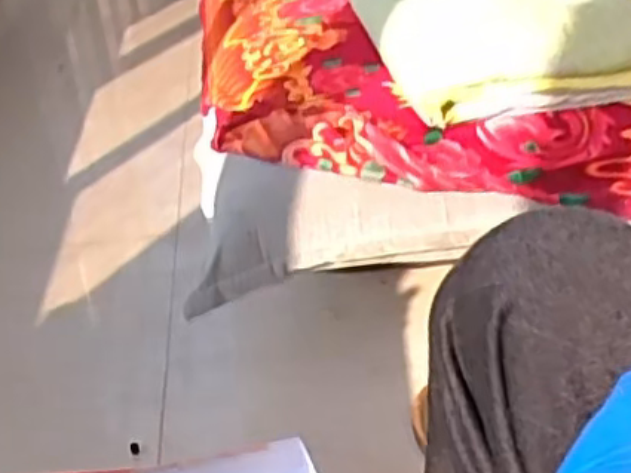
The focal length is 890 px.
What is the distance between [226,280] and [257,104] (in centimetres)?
19.0

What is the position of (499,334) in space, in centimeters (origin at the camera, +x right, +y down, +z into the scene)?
(8.3, 4.5, 41.6)

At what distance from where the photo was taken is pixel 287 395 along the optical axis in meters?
1.06

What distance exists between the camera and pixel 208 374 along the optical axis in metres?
1.09

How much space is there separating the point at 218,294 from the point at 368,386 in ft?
0.74

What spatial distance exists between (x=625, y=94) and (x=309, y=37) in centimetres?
37.9

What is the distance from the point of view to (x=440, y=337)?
0.45 metres

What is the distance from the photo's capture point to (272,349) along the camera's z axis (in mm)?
1157

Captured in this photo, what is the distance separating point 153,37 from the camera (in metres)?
2.30

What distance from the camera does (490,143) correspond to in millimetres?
971

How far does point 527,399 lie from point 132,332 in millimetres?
889

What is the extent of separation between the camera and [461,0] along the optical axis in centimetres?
112.4

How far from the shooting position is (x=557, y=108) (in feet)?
3.18

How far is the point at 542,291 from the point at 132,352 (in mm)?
859

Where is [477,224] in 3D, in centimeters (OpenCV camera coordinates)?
(16.7, -1.1, 96.5)

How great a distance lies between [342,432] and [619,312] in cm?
65.5

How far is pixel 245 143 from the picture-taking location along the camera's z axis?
0.97 meters

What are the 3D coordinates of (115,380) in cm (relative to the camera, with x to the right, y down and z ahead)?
(-25.3, 18.2, 110.1)
